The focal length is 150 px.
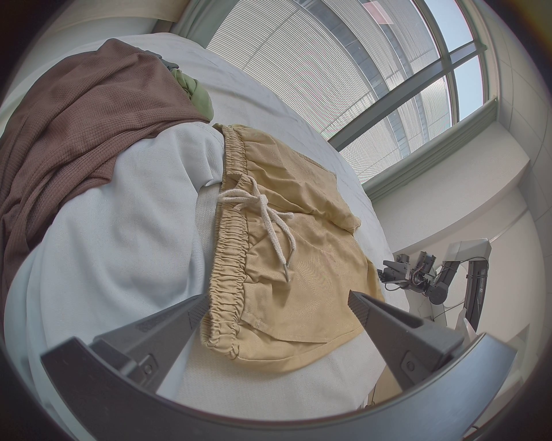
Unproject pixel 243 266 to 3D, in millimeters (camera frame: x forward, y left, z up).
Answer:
(139, 31, -44)

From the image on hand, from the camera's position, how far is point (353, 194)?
73.6 centimetres

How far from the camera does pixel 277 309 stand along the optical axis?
151mm

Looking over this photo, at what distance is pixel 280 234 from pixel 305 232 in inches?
3.27

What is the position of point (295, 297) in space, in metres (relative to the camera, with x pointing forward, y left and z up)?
(0.180, -0.027, -0.099)

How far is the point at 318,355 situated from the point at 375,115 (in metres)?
1.58

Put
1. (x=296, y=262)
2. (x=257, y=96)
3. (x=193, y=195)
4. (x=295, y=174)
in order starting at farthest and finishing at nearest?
(x=257, y=96) > (x=295, y=174) > (x=296, y=262) > (x=193, y=195)

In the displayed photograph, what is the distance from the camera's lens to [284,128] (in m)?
0.46

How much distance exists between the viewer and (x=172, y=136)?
11.5 centimetres

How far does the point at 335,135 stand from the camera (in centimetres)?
127.3

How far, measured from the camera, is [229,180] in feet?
0.59

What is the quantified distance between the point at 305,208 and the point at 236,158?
13.9cm

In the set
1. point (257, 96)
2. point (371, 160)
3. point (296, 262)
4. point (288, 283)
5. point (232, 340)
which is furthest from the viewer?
point (371, 160)

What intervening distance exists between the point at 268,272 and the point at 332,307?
155 mm

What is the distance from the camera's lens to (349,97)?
0.96 m

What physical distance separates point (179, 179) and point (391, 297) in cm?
75.8

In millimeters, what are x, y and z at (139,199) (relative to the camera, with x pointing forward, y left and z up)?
(85, 100, 16)

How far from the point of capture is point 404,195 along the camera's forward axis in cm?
151.4

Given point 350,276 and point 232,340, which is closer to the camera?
point 232,340

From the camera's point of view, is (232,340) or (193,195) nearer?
(232,340)

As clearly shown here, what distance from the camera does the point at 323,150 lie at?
74.4cm

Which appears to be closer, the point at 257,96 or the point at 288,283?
the point at 288,283
